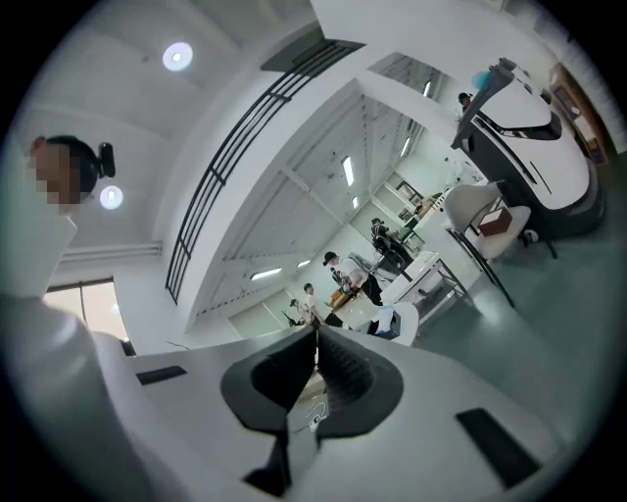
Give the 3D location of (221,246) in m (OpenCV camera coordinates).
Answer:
(-1.388, -0.088, 1.993)

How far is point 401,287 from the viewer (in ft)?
4.48

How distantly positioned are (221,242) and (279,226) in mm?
1660

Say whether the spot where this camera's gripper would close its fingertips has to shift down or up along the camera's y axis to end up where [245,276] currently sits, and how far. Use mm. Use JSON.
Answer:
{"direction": "down", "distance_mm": 639}

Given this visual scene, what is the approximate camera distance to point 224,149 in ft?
6.58

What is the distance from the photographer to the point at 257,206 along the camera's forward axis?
7.839 ft

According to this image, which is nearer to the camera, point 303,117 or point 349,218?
point 303,117

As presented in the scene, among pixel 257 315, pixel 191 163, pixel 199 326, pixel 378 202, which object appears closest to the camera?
pixel 191 163

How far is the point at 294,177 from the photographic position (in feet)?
7.24

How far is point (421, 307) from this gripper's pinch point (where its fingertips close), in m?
1.79

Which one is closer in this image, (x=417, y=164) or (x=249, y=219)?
(x=249, y=219)

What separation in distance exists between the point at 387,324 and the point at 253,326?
4.86 meters

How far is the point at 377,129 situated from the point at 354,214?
3615mm

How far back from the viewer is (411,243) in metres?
4.76

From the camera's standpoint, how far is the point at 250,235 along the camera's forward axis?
282.6cm

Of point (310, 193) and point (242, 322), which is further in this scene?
point (242, 322)

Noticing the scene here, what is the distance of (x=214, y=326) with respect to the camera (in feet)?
11.08

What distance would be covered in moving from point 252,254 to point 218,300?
179.4 centimetres

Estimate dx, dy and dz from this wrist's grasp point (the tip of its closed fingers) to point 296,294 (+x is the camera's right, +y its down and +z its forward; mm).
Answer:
(-824, 1796, 6226)

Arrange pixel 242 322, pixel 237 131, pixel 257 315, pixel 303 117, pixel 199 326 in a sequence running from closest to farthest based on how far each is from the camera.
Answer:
1. pixel 303 117
2. pixel 237 131
3. pixel 199 326
4. pixel 242 322
5. pixel 257 315

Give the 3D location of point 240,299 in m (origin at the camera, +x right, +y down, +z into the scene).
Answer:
(-2.604, 1.639, 4.725)

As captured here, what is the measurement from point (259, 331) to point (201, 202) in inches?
159.55

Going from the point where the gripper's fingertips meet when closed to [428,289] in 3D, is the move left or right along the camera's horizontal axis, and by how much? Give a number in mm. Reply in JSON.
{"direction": "right", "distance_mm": 1316}

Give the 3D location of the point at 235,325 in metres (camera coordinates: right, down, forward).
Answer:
(-2.406, 2.192, 3.910)

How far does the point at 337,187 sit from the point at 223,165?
10.115ft

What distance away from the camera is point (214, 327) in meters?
3.33

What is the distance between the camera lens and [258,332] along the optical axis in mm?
4253
